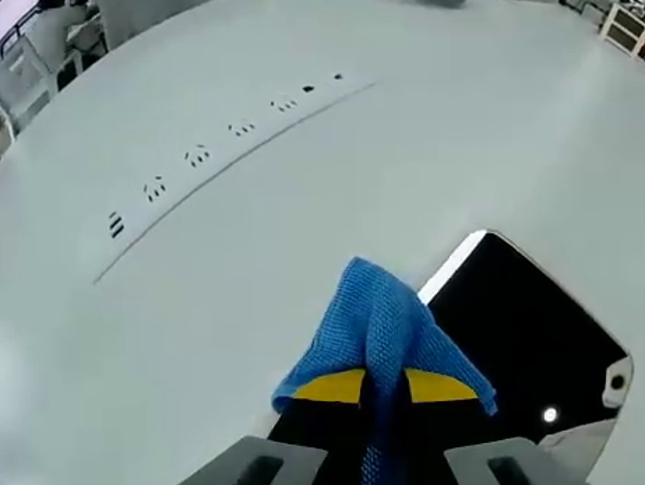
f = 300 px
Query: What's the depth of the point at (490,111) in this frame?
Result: About 8.8 inches.
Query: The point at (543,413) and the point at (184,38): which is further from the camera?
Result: The point at (184,38).
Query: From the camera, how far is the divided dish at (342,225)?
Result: I don't see a divided dish.
